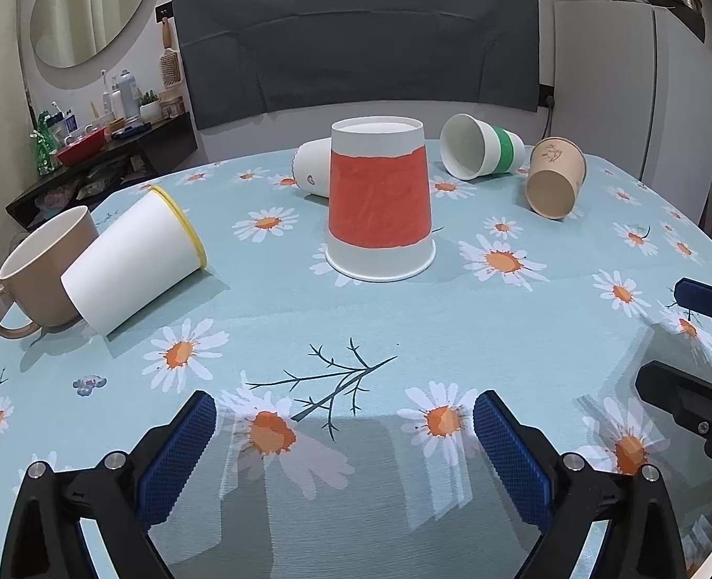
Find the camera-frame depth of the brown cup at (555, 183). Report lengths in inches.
9.4 inches or so.
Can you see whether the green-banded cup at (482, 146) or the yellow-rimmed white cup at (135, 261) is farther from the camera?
It would be the green-banded cup.
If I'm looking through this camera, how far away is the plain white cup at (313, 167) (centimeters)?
Estimated at 26.5 centimeters.
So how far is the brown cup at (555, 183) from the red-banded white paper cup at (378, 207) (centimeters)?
18.7 centimeters or so.
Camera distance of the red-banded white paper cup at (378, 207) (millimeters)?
174 millimeters, roughly.
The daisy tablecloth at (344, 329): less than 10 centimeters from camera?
nope
